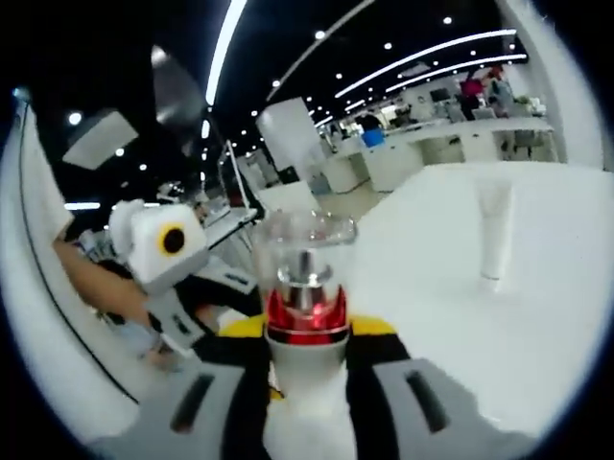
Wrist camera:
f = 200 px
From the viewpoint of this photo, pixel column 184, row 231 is 0.139 m away.
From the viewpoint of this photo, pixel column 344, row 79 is 3.943 m away.
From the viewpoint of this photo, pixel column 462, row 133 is 1.461 m away.
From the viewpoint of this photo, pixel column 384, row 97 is 4.569 m away.
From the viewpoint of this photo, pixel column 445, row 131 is 1.805 m away.
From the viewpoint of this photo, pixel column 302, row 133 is 4.328 m away.
